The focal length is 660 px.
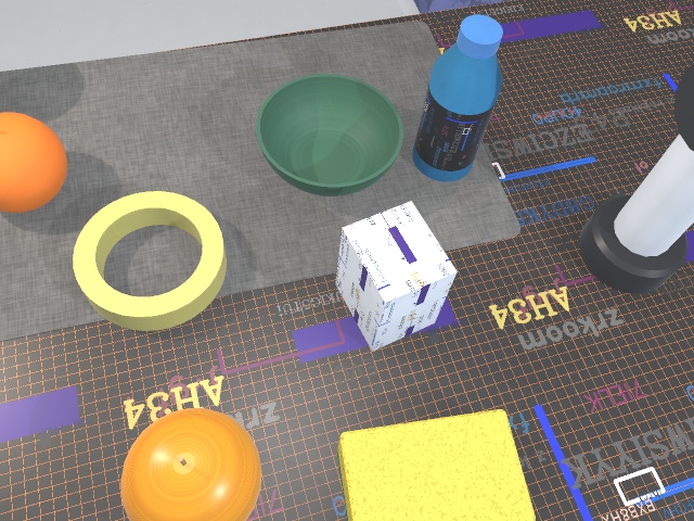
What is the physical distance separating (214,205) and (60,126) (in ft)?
0.511

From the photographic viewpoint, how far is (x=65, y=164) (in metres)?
0.507

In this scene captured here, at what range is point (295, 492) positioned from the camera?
430 millimetres

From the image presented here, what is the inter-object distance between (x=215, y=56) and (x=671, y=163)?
40.8cm

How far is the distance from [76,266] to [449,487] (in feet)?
0.979

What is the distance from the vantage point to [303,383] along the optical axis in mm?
467

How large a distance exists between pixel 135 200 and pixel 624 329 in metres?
0.390

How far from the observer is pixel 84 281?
468 mm

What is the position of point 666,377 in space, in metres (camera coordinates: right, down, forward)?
(0.241, 0.088, 0.488)

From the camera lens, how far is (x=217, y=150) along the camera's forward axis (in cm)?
56.4

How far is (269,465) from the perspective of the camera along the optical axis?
437 millimetres

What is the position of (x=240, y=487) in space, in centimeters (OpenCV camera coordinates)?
(-6.0, 12.8, 37.0)

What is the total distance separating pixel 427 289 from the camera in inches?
16.80

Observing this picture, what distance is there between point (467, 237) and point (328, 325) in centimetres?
14.0

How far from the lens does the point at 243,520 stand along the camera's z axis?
380 mm

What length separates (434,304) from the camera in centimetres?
45.9

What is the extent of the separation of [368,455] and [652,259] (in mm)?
268

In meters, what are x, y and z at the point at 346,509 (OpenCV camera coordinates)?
(0.000, 0.160, 0.422)
